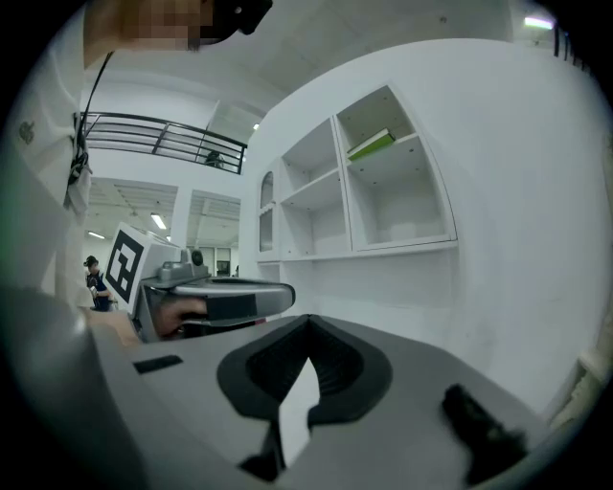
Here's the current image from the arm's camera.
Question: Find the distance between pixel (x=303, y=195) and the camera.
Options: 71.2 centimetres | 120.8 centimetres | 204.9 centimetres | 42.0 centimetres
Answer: 71.2 centimetres

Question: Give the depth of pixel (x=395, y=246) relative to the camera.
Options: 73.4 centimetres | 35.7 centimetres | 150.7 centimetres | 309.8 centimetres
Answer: 35.7 centimetres

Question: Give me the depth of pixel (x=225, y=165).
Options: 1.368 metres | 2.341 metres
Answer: 2.341 metres

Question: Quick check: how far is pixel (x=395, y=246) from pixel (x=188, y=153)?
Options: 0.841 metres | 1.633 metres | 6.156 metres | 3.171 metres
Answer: 3.171 metres

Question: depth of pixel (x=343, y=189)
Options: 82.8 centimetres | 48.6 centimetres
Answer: 48.6 centimetres

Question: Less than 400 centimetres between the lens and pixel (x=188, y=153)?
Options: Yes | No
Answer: Yes

